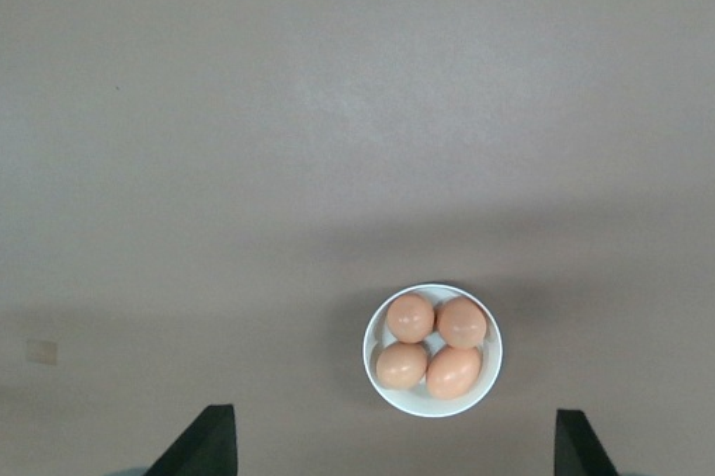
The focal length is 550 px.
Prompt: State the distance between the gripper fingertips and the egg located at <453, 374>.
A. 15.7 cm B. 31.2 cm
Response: B

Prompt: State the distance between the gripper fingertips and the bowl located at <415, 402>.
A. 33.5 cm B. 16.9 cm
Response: A

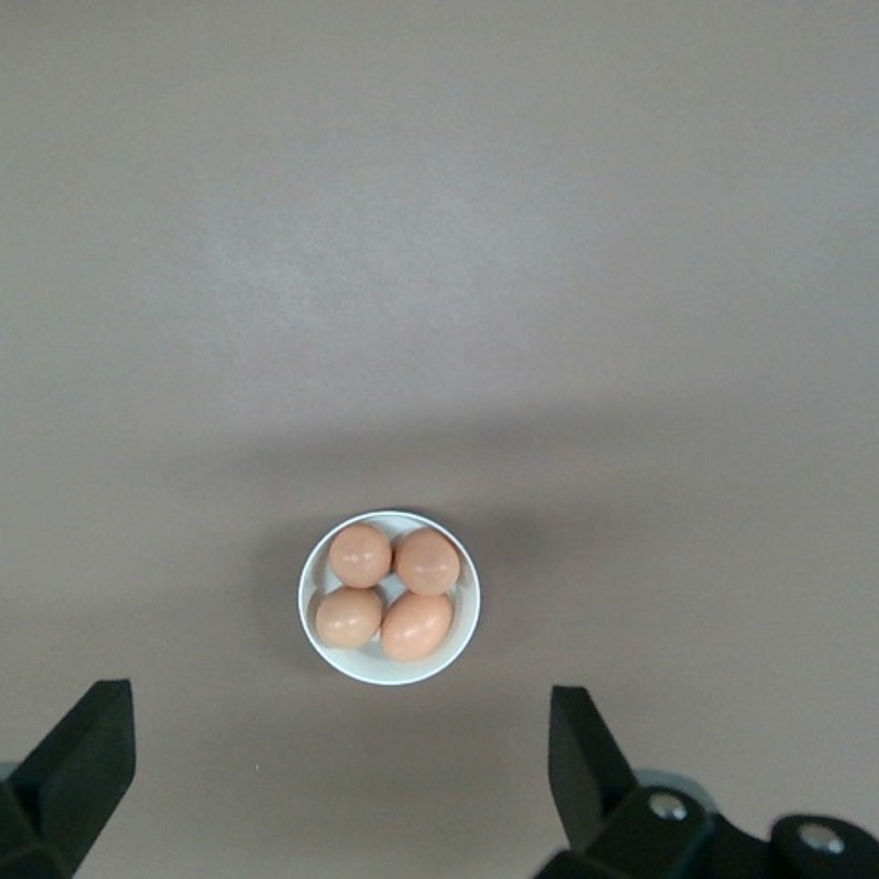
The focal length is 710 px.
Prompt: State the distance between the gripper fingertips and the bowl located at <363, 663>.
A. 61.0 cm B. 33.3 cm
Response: B

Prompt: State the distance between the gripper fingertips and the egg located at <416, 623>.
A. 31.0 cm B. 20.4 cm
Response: A

